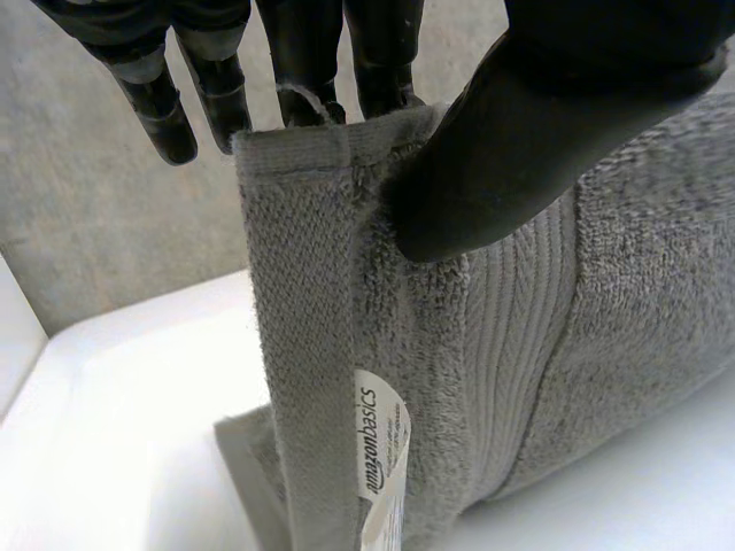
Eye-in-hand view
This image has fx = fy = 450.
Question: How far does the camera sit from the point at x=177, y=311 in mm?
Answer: ~637 millimetres

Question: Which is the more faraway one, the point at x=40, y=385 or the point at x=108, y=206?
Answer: the point at x=108, y=206

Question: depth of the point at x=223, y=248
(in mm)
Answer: ~723 millimetres

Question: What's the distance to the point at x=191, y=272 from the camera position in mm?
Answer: ~714 millimetres

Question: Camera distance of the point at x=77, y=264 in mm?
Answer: ~651 millimetres

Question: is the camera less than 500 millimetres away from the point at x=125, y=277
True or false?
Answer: false

